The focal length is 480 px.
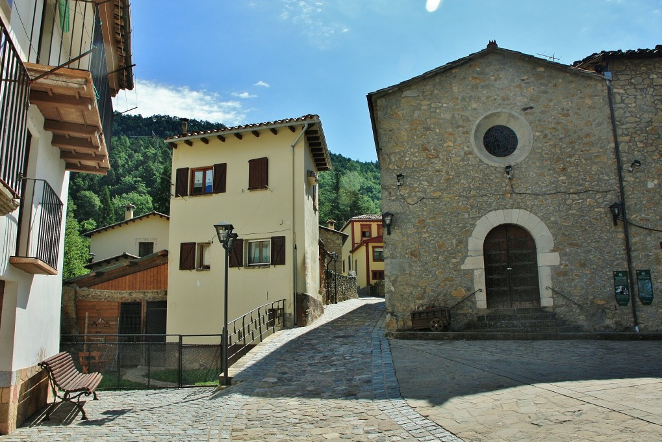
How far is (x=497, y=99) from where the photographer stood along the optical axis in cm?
1260

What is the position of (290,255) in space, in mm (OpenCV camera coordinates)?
(-1361, 1155, 16033)

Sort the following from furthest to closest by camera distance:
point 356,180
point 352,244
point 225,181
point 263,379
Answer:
point 356,180, point 352,244, point 225,181, point 263,379

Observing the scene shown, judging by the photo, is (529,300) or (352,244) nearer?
(529,300)

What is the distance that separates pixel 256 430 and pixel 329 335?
23.3 feet

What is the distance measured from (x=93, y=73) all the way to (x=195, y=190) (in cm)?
1102

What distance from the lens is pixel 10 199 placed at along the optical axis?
4404 mm

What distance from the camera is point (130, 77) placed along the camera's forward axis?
10.2m

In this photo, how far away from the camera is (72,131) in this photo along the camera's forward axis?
6.94 m

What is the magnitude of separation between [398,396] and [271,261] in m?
9.98

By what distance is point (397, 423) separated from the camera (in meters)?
5.52

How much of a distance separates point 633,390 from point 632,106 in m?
8.76

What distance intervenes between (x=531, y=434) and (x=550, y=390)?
65.5 inches

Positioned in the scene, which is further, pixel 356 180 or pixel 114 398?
pixel 356 180

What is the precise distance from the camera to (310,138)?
17873 mm

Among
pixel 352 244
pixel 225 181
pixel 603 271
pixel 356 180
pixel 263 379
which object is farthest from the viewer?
pixel 356 180

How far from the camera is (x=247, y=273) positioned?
1638cm

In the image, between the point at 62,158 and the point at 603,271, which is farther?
the point at 603,271

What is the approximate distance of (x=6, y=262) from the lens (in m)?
5.92

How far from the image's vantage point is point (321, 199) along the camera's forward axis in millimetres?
66811

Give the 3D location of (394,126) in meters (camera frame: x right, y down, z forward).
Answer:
(1.66, -2.49, 12.69)

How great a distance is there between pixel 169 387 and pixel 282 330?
17.5 feet

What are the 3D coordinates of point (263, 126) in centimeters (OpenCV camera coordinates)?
(-234, -327, 1670)
